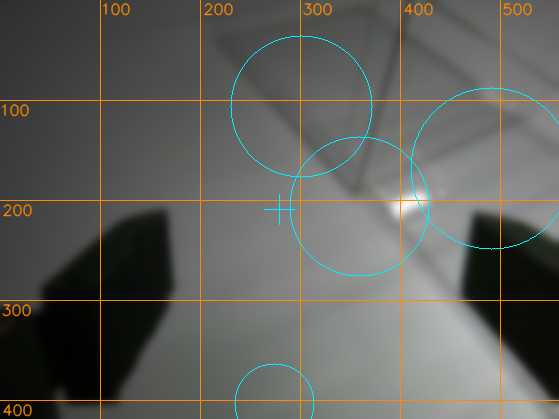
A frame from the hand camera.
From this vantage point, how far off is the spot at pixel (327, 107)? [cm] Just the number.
26.2
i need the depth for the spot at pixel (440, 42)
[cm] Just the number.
30.9
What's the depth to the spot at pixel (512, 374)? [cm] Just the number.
15.4
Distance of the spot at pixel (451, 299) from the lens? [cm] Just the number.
17.4
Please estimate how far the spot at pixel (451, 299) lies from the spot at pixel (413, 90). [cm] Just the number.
17.1
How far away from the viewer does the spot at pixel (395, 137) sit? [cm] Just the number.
24.6
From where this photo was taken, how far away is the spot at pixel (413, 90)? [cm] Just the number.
28.2
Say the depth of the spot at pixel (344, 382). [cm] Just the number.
14.8
